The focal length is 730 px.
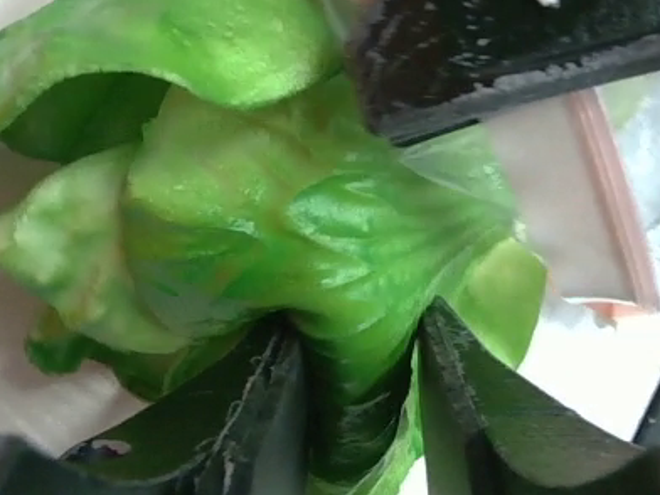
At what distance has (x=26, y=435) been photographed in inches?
6.63

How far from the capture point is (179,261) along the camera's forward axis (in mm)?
108

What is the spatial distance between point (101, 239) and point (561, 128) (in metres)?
0.07

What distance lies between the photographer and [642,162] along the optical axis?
0.25 m

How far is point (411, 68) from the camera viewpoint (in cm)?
8.0

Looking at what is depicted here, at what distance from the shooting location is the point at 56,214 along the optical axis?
0.372 feet

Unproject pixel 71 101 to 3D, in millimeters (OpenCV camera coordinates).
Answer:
(-44, -25, 124)

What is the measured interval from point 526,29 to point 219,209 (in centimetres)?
4.8

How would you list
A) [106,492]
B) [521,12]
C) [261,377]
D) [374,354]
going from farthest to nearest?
[374,354]
[261,377]
[521,12]
[106,492]

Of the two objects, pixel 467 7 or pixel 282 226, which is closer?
pixel 467 7

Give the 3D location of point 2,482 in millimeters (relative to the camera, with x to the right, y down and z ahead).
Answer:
(-15, 11, 34)

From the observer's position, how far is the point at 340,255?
10.7 cm

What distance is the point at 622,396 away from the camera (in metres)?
0.23

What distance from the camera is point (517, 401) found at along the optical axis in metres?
0.09

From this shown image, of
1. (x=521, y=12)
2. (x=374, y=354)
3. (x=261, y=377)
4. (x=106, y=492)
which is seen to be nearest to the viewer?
(x=106, y=492)

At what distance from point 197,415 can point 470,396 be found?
0.03 m

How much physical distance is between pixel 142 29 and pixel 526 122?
5.1cm

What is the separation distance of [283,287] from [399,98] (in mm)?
38

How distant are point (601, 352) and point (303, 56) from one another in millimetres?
176

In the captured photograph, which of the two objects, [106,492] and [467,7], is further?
[467,7]

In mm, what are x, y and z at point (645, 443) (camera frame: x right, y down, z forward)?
(105, 65, 236)

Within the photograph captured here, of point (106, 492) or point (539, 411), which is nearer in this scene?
point (106, 492)

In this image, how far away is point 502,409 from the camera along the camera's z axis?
85 millimetres
